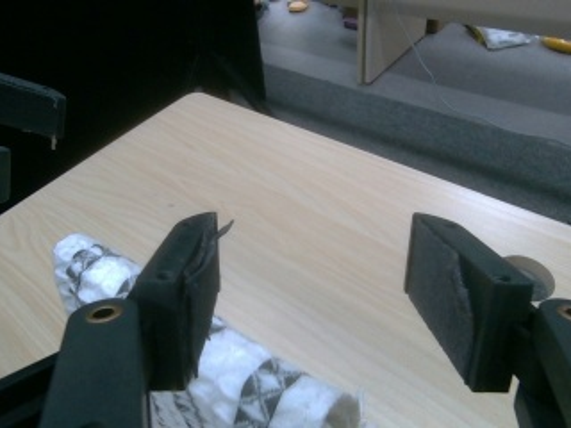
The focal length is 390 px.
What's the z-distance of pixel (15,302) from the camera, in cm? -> Approx. 39.5 cm.
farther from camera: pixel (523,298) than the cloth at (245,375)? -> Nope.
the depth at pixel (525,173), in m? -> Approx. 1.291 m.
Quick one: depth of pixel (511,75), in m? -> Approx. 1.671 m.
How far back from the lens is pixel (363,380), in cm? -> Approx. 30.7 cm.
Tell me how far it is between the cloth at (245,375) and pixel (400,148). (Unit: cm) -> Approx. 142.4 cm.
